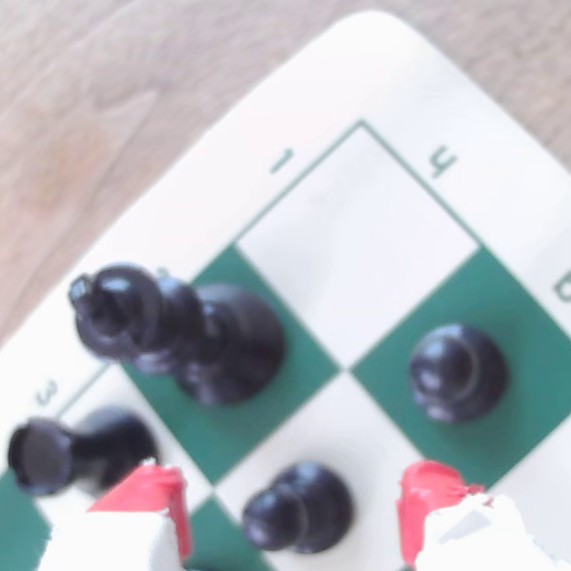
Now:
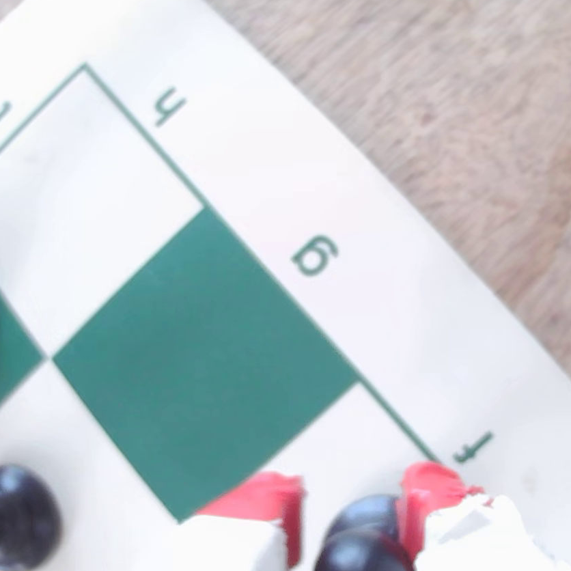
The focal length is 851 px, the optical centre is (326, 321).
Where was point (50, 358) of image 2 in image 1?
[347, 370]
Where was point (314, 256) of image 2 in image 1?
[569, 286]
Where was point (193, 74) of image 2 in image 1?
[461, 135]
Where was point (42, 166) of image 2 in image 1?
[328, 208]
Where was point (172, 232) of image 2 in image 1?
[453, 266]
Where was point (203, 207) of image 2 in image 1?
[479, 246]
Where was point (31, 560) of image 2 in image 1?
[326, 542]
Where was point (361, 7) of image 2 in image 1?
out of view
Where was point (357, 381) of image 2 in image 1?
out of view
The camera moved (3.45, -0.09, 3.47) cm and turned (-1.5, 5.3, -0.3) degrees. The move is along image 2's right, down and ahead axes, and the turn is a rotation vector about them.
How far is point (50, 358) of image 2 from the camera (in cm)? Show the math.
Same point in image 1: (347, 370)
Lens distortion: too large to triangulate
Estimated depth ≈ 13.5 cm
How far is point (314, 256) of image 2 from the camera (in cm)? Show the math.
Same point in image 1: (569, 286)
Lens distortion: too large to triangulate
Estimated depth ≈ 13.0 cm
